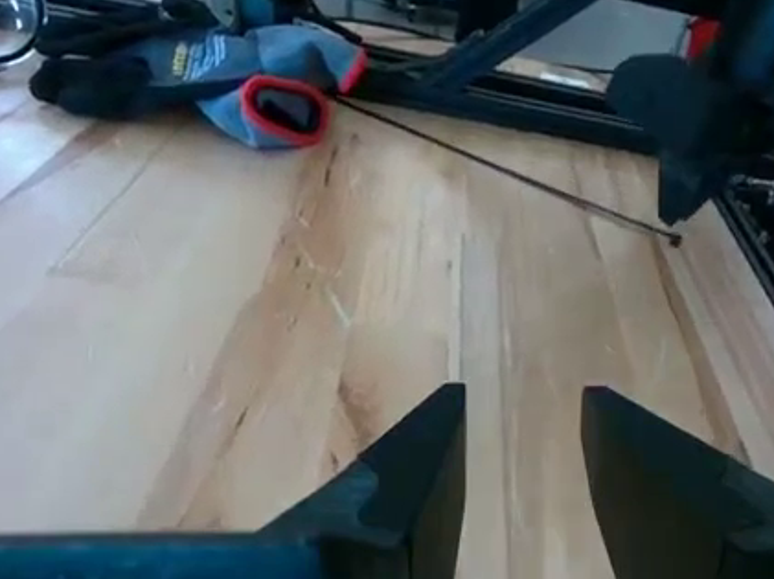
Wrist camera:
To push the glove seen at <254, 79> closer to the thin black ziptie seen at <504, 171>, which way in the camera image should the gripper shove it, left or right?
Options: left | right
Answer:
right
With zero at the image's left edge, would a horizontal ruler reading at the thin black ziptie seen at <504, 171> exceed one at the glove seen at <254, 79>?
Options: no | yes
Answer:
yes
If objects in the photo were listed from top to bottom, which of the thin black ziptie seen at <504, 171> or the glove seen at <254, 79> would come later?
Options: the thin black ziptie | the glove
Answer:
the thin black ziptie
